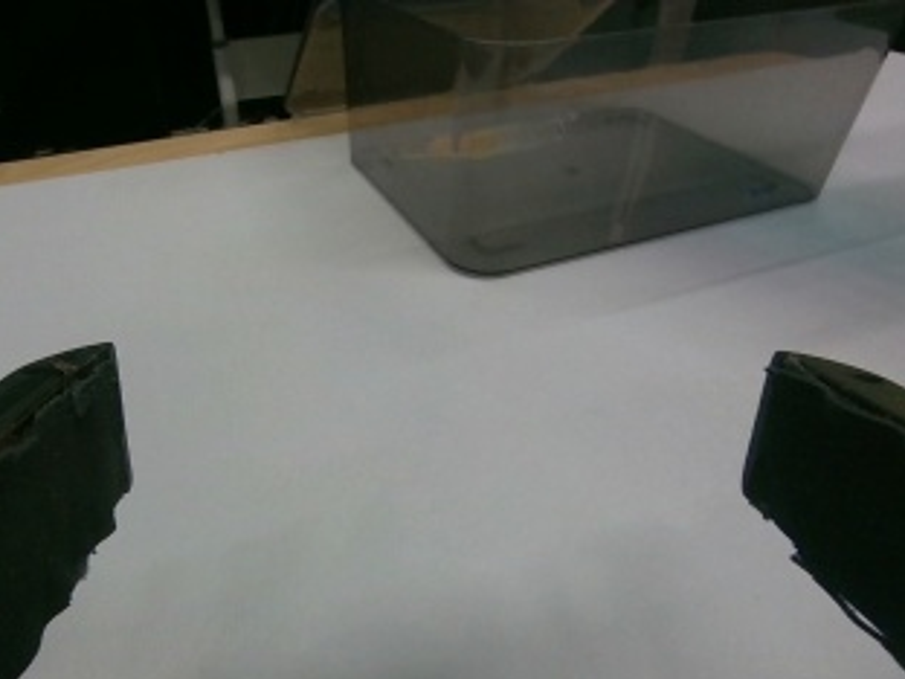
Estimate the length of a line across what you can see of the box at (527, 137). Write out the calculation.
True span: about 25.3 cm
Edge pixels: (352, 137), (845, 137)
Span in pixels = 845 - 352 = 493 px
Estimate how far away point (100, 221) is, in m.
0.333
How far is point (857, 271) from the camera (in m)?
0.283
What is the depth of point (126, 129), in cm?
156.4
